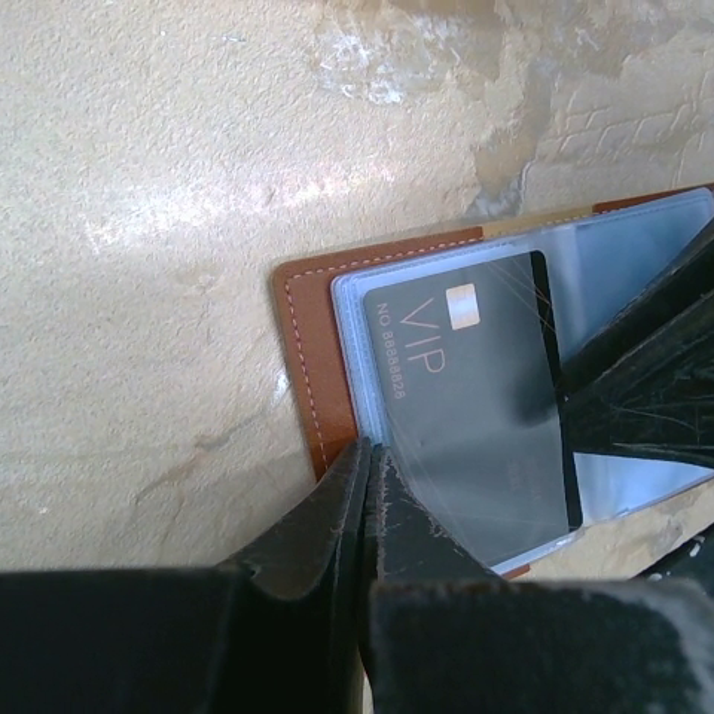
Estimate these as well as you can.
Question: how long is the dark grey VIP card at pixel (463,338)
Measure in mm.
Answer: 84 millimetres

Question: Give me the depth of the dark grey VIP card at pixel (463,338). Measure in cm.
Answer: 15.5 centimetres

